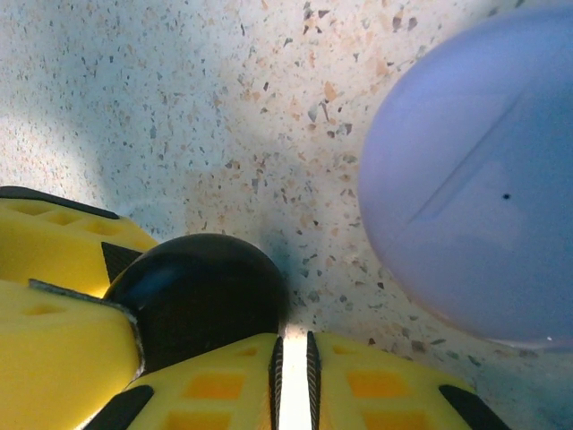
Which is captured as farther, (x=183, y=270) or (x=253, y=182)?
(x=253, y=182)

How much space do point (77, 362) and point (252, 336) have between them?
0.037 m

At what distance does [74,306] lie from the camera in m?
0.065

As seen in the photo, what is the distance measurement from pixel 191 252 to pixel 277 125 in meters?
0.040

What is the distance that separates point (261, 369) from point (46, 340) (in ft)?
0.124

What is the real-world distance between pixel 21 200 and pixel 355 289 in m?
0.102

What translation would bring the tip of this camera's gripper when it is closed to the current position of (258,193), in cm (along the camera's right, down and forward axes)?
(-1.0, -4.2, 0.9)

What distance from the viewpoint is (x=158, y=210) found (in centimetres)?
13.8

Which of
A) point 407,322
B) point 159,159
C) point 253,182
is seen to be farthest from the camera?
point 159,159

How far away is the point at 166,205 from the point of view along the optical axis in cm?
13.4

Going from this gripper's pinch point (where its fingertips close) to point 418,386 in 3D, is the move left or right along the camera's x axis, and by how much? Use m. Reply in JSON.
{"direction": "right", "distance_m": 0.022}

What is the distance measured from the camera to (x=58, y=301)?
6.5 cm

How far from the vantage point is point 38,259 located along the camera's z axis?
9.3cm

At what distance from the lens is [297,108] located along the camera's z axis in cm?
8.8

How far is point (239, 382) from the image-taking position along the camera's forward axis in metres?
0.064

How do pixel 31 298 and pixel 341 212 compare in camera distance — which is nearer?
pixel 31 298

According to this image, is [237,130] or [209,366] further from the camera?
[237,130]

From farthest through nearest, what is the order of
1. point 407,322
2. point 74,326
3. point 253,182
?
1. point 253,182
2. point 407,322
3. point 74,326

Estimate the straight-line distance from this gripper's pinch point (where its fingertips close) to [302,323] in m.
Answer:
0.009

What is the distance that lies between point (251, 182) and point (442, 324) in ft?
0.204

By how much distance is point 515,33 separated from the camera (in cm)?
4.5

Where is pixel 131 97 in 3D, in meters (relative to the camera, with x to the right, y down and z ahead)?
(-0.061, -0.047, 0.135)

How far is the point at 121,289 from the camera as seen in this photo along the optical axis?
2.93 inches

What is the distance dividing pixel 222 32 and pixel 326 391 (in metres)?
0.095

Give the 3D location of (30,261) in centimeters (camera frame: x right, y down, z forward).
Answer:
(-6.9, 1.1, 9.3)

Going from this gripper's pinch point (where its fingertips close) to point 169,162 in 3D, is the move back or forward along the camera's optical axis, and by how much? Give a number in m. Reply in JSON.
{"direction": "forward", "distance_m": 0.034}

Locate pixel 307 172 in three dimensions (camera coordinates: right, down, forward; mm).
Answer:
(5, -12, 90)
